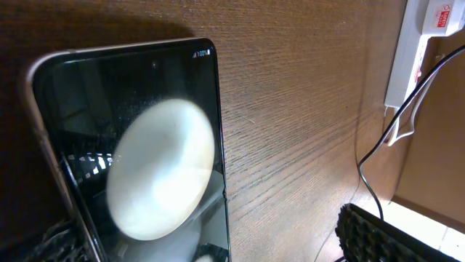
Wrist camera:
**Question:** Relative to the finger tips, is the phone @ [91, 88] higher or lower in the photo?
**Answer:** Higher

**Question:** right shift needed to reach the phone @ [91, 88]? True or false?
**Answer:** False

